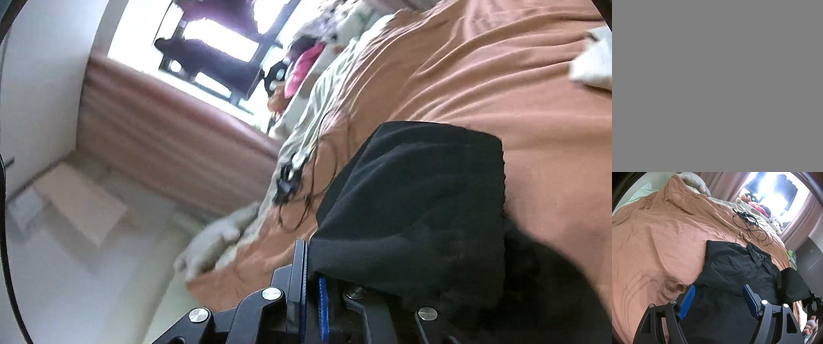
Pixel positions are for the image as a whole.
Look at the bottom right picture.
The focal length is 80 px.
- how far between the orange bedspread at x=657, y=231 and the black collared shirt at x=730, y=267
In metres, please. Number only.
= 0.311
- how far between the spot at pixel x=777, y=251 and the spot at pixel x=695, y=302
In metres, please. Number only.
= 0.739
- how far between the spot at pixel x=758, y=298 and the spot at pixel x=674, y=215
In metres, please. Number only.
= 0.505
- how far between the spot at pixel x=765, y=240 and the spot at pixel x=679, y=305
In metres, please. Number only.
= 0.681
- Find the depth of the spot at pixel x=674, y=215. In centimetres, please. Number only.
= 34.9
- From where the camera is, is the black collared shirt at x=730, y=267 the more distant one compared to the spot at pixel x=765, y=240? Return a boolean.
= False
